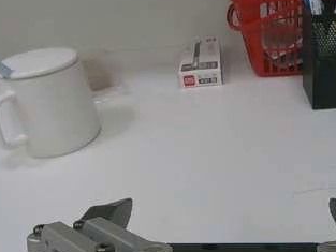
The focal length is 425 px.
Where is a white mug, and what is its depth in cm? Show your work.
Pixel: (47, 102)
Edge pixels: (29, 51), (53, 157)
Size in pixels = sqrt((53 - 29)^2 + (157 - 51)^2) = 109 px
True size ≈ 12.0 cm
Distance from the camera = focal length * true size / size in pixels = 425 * 12.0 / 109 = 46.8 cm
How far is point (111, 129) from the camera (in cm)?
49.3
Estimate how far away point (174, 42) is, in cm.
74.3
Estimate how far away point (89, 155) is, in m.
0.450
